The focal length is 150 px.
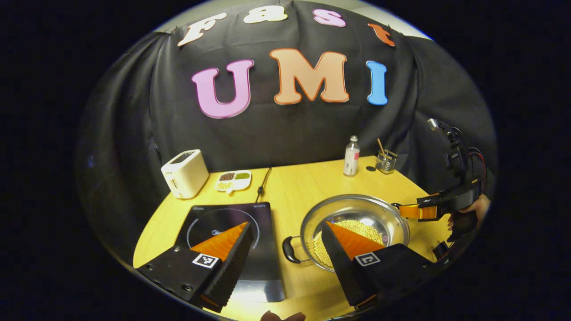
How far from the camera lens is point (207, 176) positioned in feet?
2.092

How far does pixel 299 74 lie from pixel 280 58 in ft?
0.383

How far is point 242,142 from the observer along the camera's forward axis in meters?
0.651

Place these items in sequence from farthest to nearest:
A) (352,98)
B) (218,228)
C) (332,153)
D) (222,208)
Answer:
(332,153), (352,98), (222,208), (218,228)

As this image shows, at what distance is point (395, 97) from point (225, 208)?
96.0 centimetres

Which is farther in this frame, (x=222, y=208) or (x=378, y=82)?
(x=378, y=82)

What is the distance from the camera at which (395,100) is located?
526mm

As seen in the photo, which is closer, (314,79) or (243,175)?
(314,79)

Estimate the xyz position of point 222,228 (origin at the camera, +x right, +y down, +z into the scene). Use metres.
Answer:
(-0.160, 0.193, 0.306)

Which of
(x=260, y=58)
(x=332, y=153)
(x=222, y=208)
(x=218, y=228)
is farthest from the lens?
(x=332, y=153)

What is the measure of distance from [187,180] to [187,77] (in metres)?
0.562

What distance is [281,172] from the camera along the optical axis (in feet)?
2.181

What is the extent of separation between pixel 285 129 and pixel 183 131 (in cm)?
53.1

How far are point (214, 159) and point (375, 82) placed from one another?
943 mm

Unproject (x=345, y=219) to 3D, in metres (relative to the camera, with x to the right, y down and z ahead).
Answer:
(0.164, 0.175, 0.336)

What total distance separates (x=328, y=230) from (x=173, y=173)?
0.544m

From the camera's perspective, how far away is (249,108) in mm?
568

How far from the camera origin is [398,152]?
2.034 feet

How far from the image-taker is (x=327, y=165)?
0.702m

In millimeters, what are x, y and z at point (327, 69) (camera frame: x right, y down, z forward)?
(180, -453, 467)

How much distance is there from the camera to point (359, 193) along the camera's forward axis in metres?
0.472

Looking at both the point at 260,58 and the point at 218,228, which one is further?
the point at 260,58

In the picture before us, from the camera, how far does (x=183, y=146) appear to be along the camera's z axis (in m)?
0.626
